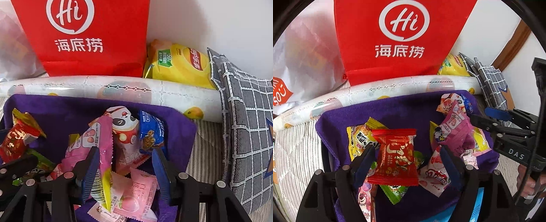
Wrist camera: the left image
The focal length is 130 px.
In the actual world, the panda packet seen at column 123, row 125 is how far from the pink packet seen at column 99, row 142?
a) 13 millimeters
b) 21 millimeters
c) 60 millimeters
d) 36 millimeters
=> d) 36 millimeters
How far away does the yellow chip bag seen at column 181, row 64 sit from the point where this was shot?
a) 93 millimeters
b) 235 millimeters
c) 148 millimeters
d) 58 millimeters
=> b) 235 millimeters
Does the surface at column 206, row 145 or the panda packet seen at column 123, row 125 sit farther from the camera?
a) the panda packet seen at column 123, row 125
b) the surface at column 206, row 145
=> b) the surface at column 206, row 145
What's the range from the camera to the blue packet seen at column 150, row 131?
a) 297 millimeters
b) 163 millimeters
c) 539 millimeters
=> b) 163 millimeters
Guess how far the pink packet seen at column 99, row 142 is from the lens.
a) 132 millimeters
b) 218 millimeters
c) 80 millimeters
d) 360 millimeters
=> a) 132 millimeters
